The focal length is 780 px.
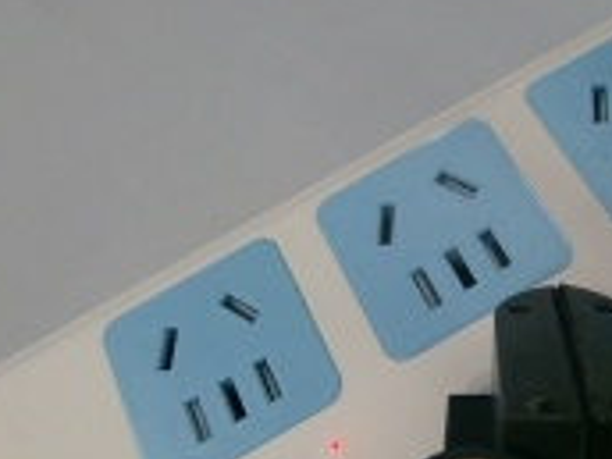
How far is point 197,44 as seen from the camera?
20.9 cm

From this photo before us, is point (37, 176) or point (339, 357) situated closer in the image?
point (339, 357)

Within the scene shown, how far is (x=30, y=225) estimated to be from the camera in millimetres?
201

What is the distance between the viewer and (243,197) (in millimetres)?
182

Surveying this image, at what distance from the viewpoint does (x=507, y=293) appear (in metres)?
0.117

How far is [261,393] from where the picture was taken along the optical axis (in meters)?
0.125

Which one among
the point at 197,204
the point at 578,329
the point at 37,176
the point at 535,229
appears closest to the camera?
the point at 578,329

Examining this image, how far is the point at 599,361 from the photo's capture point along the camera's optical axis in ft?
0.249

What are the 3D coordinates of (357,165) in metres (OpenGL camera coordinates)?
(0.009, 0.011, -0.139)

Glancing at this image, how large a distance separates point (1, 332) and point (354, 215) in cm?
9.6

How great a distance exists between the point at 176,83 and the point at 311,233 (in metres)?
0.085

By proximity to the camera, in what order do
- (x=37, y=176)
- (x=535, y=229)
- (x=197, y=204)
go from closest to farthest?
(x=535, y=229) → (x=197, y=204) → (x=37, y=176)

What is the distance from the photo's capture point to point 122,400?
13.4 cm

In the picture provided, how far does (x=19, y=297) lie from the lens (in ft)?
0.630

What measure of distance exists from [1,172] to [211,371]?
0.107 metres

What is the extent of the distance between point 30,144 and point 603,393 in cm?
17.5

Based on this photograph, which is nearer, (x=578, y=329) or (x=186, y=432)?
(x=578, y=329)

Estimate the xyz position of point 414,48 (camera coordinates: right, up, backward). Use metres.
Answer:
(0.026, 0.043, -0.184)

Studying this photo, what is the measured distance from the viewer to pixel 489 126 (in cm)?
13.2

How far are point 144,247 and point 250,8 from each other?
0.068 m

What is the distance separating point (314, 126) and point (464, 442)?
114 millimetres

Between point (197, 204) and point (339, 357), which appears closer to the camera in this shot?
point (339, 357)

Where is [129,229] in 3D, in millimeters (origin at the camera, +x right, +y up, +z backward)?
(-39, 0, -189)
